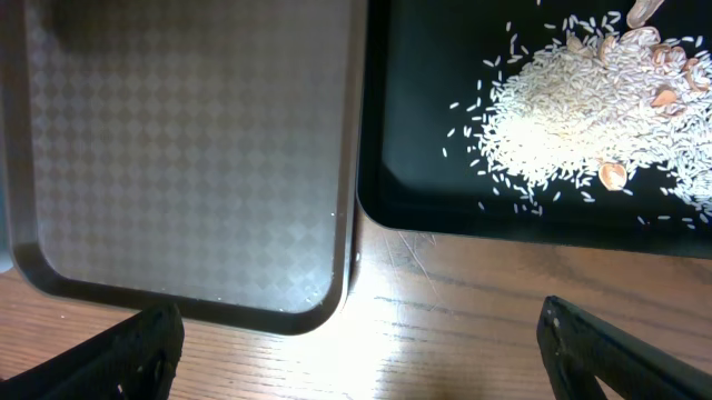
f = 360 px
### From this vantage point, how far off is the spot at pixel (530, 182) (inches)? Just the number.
9.5

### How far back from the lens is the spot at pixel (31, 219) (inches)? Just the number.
12.4

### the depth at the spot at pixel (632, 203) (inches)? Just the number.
9.1

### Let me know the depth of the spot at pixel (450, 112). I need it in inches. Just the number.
9.6

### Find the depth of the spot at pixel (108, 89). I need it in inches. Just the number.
11.3

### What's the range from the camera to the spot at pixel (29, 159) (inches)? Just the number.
12.1

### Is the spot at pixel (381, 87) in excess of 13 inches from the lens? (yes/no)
no

